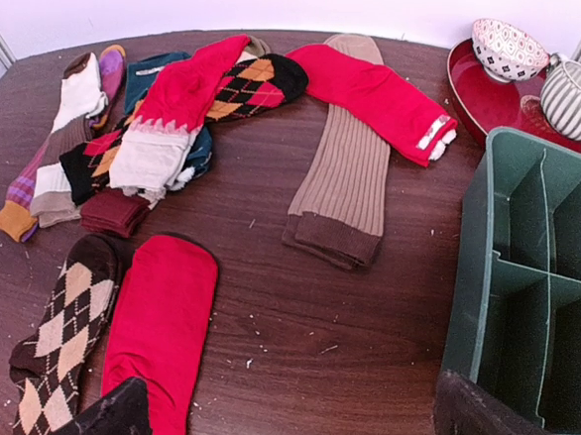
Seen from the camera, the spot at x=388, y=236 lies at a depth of 291mm.
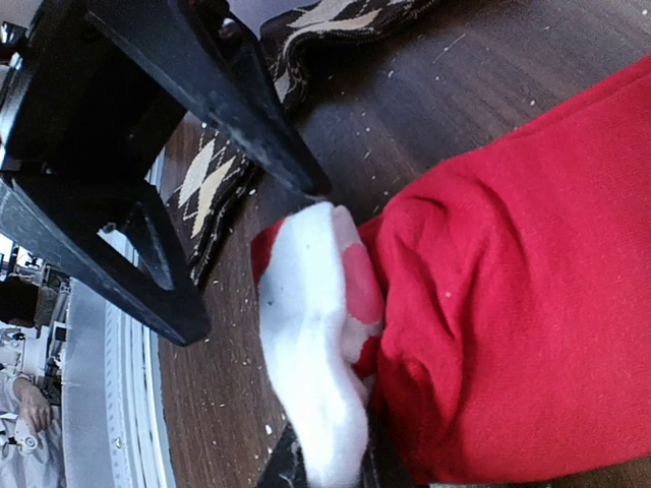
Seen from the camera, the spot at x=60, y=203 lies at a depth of 80mm.
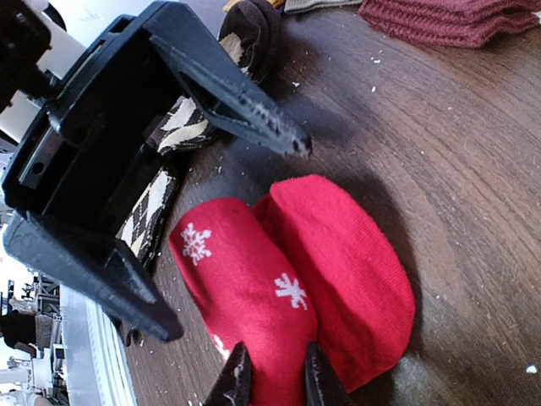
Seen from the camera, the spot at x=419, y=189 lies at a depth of 90mm.
